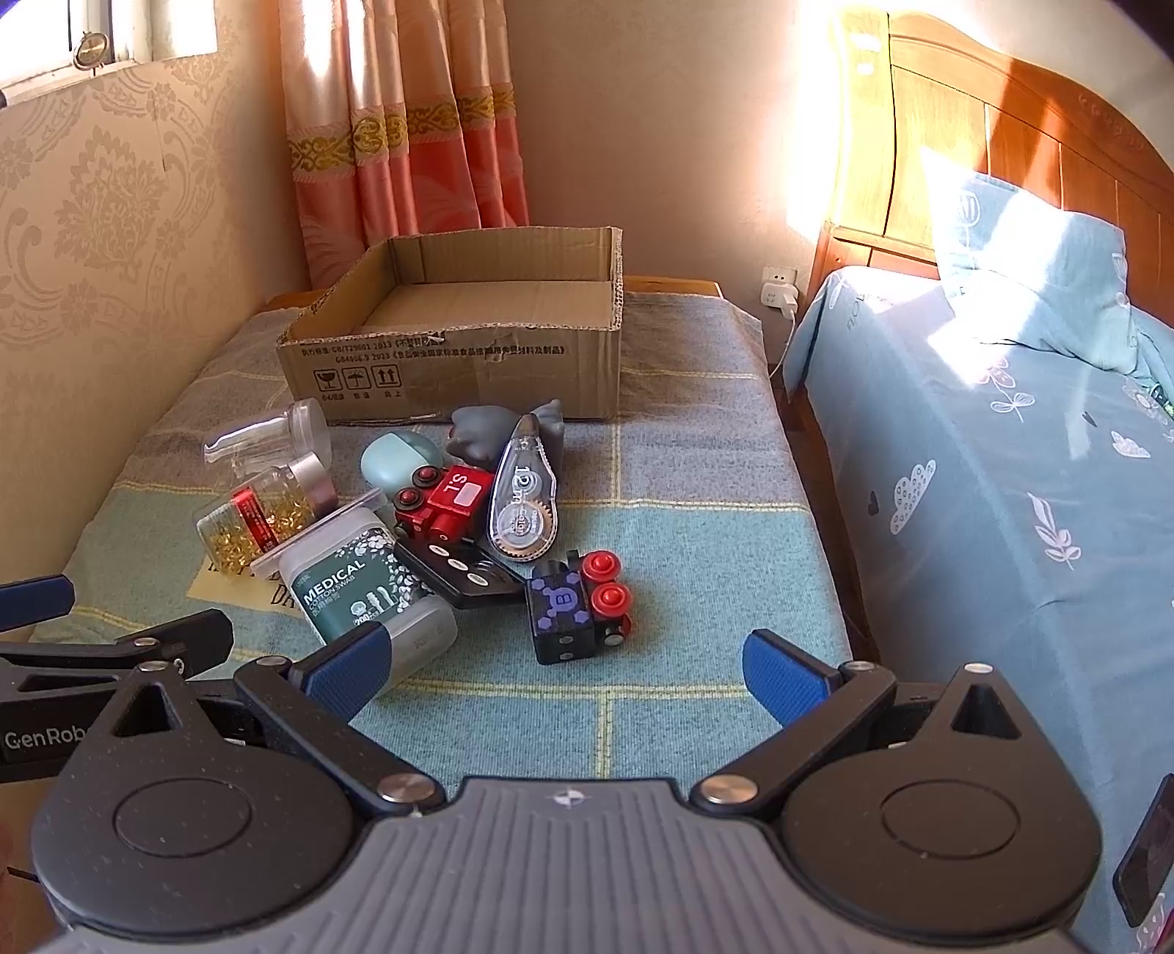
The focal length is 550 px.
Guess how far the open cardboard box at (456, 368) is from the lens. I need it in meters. 0.368 meters
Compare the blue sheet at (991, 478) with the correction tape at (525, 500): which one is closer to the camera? The correction tape
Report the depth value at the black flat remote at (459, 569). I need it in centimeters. 26.2 centimeters
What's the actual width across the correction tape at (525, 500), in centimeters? 3.7 centimeters
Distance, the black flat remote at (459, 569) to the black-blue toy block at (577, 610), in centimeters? 6.0 centimeters
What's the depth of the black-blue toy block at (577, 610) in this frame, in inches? 10.1 inches
